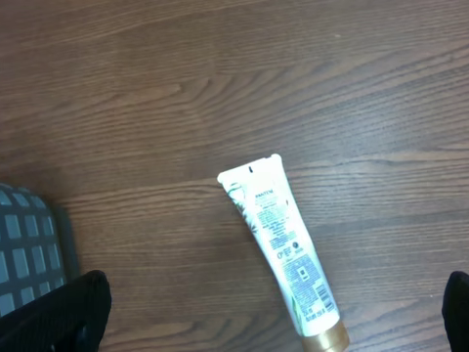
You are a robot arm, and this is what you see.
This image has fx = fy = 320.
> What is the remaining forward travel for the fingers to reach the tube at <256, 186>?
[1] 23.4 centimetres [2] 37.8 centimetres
[1]
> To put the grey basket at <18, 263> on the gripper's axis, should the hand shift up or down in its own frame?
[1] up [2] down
[2]
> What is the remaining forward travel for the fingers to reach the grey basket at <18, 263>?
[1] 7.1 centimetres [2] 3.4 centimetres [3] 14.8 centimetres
[3]
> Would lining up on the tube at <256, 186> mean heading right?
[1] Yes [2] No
[2]
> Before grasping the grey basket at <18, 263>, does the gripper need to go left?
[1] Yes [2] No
[1]
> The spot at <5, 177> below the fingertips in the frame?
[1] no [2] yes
[1]
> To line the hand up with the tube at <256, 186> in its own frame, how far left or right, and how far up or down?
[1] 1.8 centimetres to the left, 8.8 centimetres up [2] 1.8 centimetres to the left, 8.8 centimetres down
[2]
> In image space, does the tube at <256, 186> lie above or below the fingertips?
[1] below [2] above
[2]
